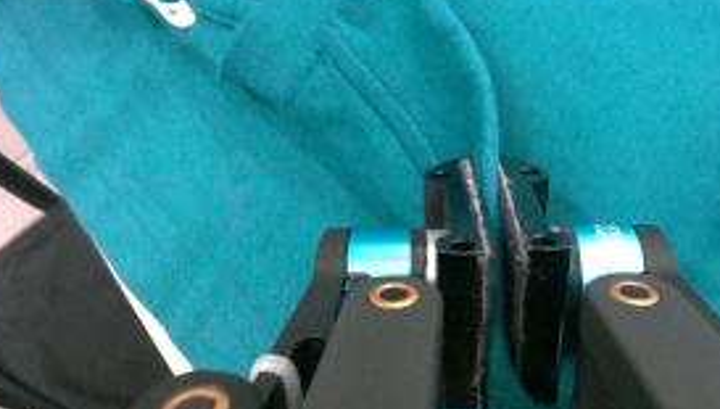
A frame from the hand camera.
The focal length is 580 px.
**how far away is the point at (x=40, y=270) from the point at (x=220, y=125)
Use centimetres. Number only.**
24.0

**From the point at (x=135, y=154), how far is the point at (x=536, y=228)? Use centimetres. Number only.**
16.8

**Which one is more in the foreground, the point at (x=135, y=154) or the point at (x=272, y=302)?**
point at (x=272, y=302)

